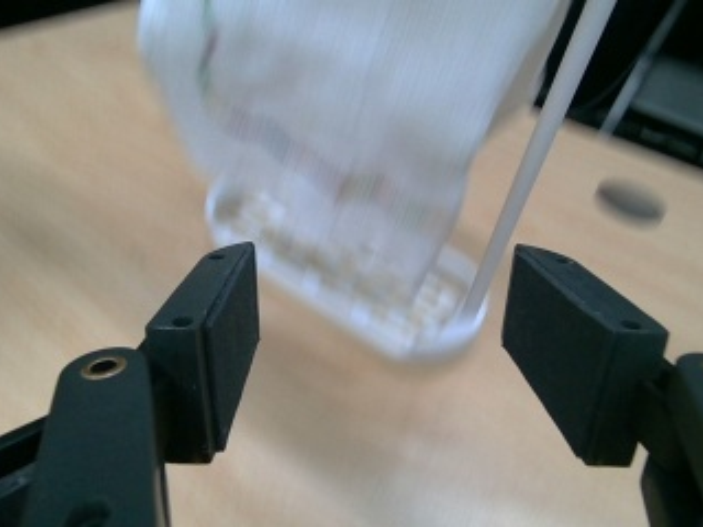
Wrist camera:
Is the spot at column 328, row 339 less than 6 inches away from where the picture was taken? (Y/N)
Answer: N
Is the slanted rod @ column 539, row 141 out past 14 inches from the camera? (Y/N)
Answer: N
How far apart are the spot at column 264, row 440 and the slanted rod @ column 539, row 141 in real space, point to point?
Answer: 6.3 inches
The spot at column 5, row 284 or the spot at column 264, row 440: which one is nearer the camera?
Answer: the spot at column 264, row 440
Distance of the spot at column 262, row 304 from the lens?
Answer: 10.0 inches
Which one is more distant from the lens: the spot at column 625, row 317 or the spot at column 528, row 310?
Answer: the spot at column 528, row 310
depth of the spot at column 205, row 413
Answer: 2.9 inches
Please give distance of the spot at column 625, row 317 from the spot at column 328, row 339.
Answer: 7.0 inches
